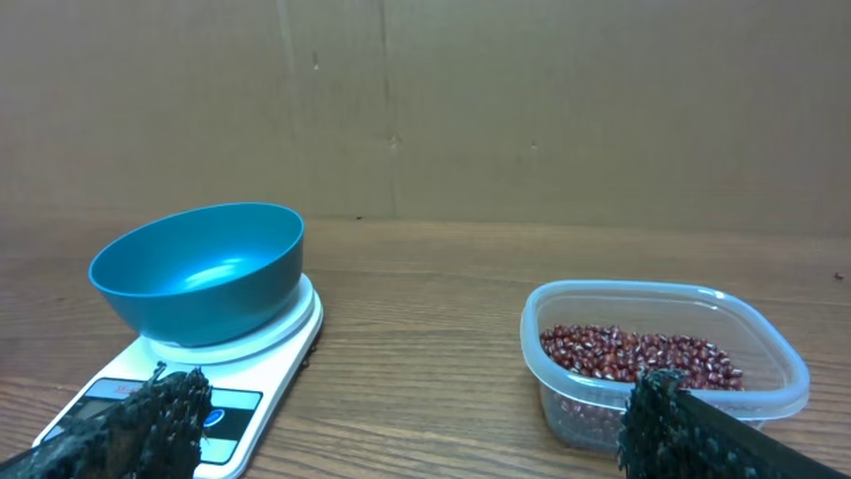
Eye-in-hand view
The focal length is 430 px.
Along the approach vector, what's the offset from the TCP to the white scale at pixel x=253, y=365? Use centimetres. Return JSON.
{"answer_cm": 19.7}
need to line the fingers up with the white scale, which way, left or right? Return JSON.
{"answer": "left"}
